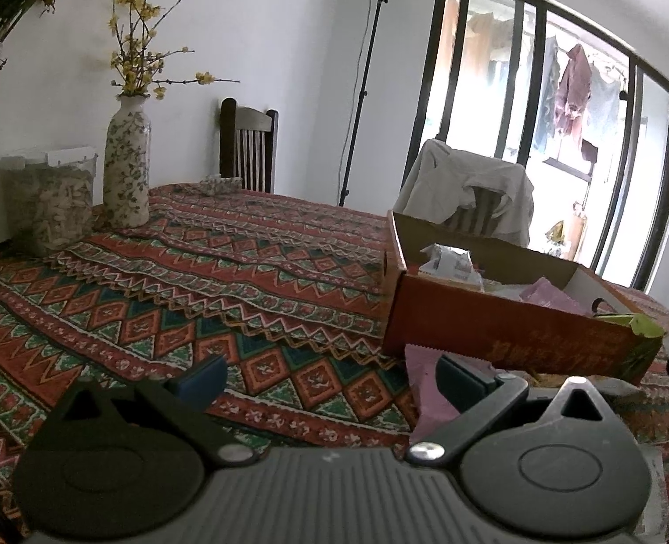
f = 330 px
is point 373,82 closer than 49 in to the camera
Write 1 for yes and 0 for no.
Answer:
0
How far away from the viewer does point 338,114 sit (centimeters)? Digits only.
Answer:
180.3
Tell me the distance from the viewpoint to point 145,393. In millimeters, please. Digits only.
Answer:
77
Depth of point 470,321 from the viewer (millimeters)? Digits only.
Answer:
229
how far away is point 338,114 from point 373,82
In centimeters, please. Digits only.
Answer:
29.6
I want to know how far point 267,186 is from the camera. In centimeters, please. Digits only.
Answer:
118.5
